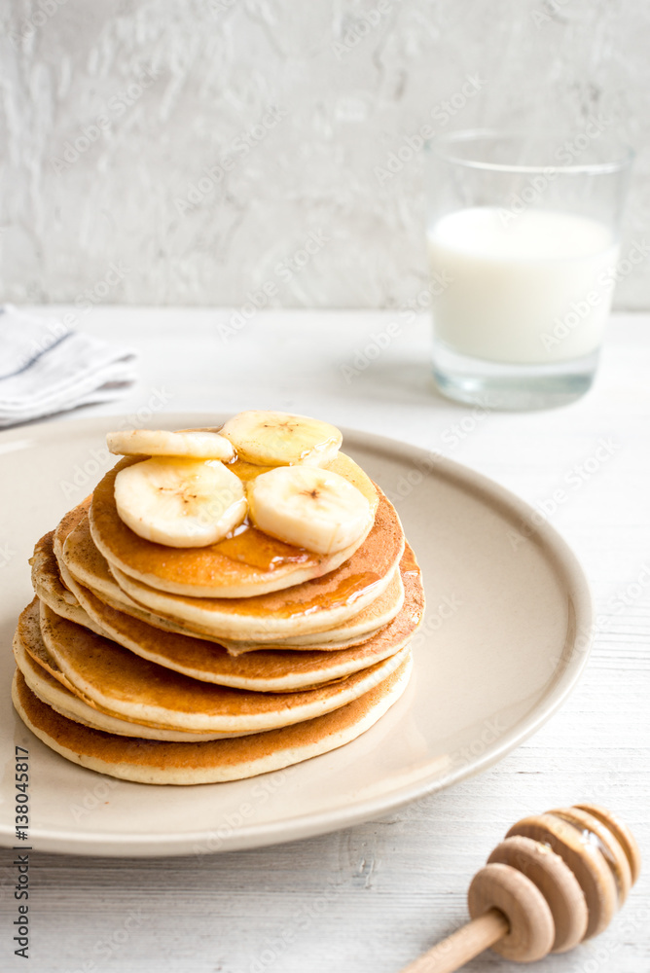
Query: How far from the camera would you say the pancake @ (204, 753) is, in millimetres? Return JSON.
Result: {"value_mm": 328}
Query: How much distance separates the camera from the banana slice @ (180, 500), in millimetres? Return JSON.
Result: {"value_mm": 339}
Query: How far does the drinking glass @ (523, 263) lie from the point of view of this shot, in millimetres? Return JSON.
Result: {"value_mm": 520}
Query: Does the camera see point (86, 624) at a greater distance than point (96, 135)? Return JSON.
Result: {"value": false}
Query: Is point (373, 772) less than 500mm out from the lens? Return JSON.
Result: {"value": true}
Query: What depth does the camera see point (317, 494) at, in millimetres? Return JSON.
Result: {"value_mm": 343}
